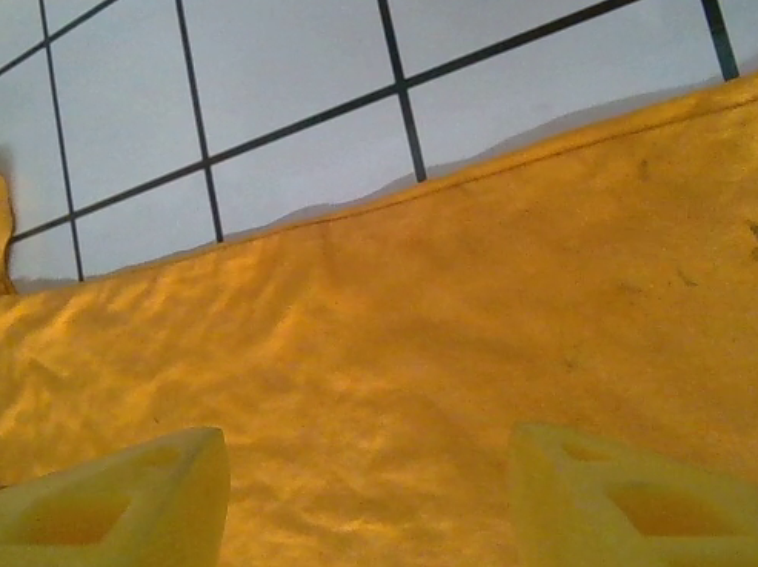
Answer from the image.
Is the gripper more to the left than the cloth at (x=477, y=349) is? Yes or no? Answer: Yes.
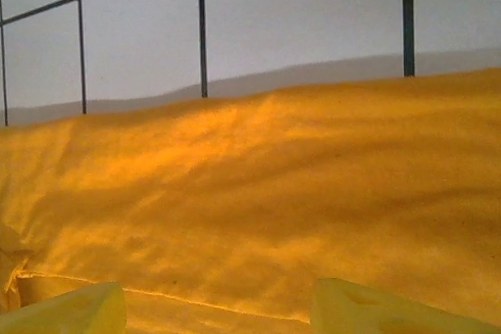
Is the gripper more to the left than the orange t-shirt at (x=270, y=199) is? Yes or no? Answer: Yes.
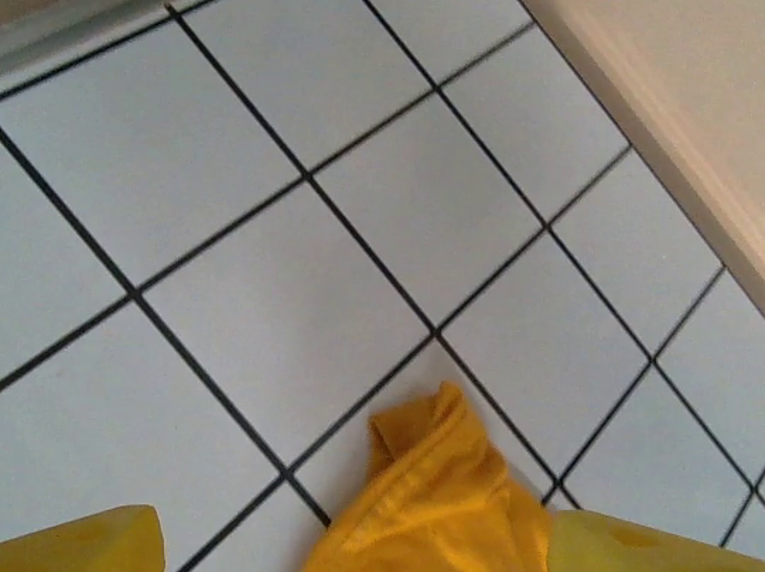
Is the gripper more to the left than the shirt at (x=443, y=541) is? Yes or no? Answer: Yes.
